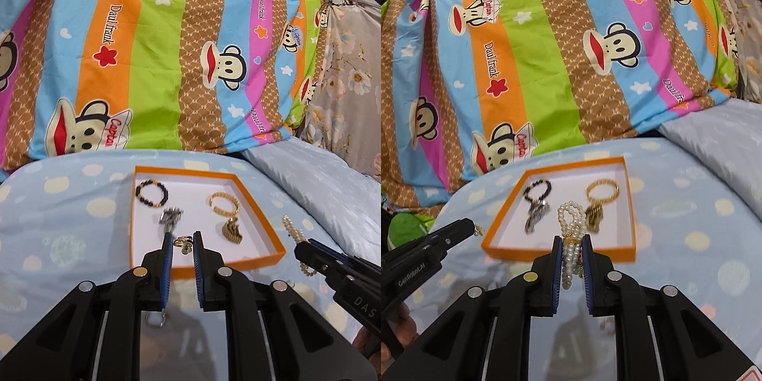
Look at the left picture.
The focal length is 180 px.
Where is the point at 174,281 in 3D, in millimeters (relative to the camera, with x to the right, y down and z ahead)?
(-17, 105, 187)

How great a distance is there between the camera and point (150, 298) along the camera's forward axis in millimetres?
65

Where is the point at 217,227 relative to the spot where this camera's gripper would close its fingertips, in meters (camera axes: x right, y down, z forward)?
(0.049, 0.023, 0.149)

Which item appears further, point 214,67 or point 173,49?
point 214,67

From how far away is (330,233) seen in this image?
316mm

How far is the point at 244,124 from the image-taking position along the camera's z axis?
574mm

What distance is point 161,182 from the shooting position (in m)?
0.330

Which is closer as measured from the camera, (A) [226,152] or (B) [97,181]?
(B) [97,181]

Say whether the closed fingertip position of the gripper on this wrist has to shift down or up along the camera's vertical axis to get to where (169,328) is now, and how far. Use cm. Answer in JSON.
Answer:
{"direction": "down", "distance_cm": 10.5}

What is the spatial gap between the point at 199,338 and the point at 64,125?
45.1 cm

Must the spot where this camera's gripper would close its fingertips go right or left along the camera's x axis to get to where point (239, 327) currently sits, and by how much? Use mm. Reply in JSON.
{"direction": "right", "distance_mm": 24}

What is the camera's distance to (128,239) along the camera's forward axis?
0.722 ft

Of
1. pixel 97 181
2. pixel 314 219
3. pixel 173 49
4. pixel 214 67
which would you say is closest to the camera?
pixel 97 181

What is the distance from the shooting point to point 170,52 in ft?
1.370

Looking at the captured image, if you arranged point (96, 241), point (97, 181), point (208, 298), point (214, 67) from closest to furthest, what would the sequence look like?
point (208, 298) → point (96, 241) → point (97, 181) → point (214, 67)

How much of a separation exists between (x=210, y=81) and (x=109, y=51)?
32.9 cm

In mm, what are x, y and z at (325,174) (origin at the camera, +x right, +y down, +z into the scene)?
(533, -61, 559)

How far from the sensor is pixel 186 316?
0.157 m

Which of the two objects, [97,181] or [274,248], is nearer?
[274,248]

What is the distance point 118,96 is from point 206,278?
1.440 feet

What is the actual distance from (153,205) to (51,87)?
14.61 inches

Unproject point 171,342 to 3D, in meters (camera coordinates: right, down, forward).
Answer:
(-0.016, 0.150, 0.129)

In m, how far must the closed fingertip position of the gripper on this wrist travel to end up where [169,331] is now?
0.108

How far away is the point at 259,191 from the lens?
0.402m

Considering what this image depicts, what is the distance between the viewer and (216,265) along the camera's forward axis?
3.33 inches

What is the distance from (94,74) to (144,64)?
143 millimetres

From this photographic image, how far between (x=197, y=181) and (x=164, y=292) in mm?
302
